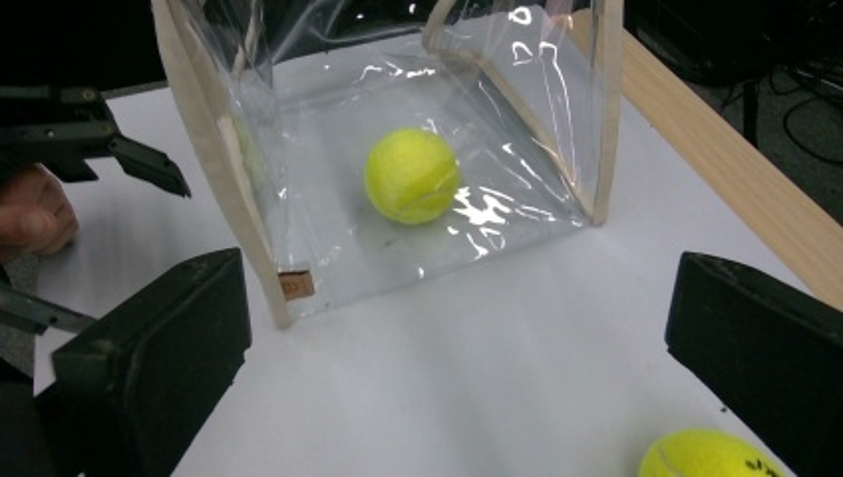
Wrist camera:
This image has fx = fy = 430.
Would the tennis ball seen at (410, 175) be too wide for fingers opened to 5.1 inches? Yes or no?
no

In the wrist camera image, which vertical direction is the tennis ball from the small brown tag? Reply with down or up.
up

